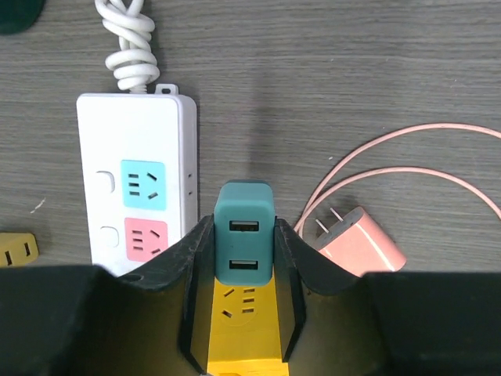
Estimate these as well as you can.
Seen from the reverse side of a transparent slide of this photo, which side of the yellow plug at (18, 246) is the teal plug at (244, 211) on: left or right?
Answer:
Left
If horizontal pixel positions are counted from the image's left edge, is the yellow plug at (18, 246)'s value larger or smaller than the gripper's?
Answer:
Smaller
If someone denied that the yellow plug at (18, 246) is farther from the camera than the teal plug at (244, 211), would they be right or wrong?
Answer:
Wrong
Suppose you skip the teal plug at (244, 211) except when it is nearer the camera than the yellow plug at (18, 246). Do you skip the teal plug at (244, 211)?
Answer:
No
